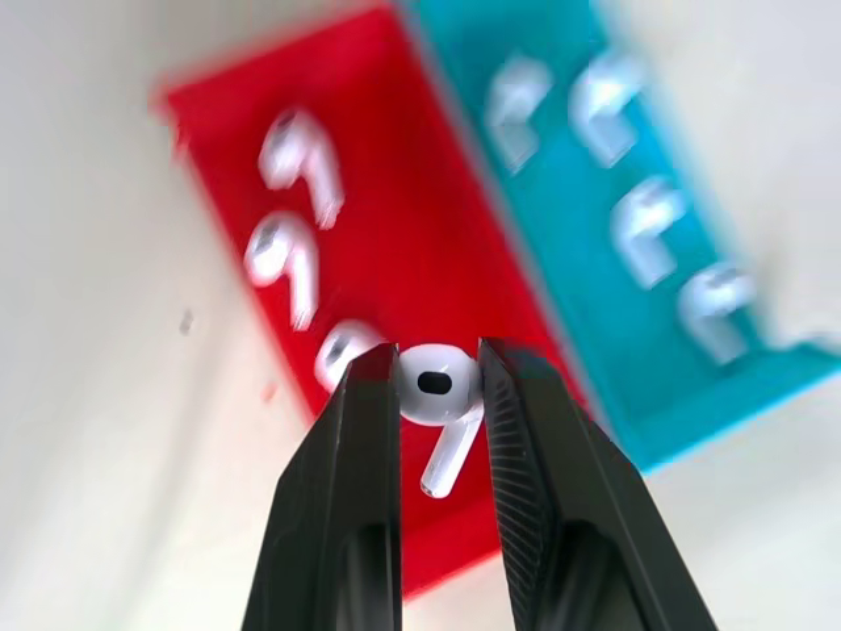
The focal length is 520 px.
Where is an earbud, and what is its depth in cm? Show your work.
Location: (296, 151)
Edges: (268, 134), (343, 194)
Apparent span = sqrt((343 - 268)^2 + (194 - 134)^2) = 96 px
Actual span ≈ 3.1 cm
Depth = focal length * actual span / apparent span = 520 * 3.1 / 96 = 16.8 cm
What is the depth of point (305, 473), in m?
0.066
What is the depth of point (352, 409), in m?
0.072
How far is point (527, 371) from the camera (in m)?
0.075
